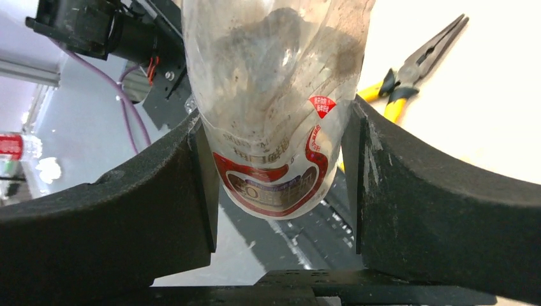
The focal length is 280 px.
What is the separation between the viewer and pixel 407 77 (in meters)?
0.309

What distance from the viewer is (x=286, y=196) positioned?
0.388 feet

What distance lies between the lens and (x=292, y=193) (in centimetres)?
11.8

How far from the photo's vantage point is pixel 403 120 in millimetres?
314

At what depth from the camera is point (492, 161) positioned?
0.253m

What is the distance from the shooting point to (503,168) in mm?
246

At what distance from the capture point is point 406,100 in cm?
31.0

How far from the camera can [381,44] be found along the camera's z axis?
0.344m

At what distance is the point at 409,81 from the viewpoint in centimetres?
30.7
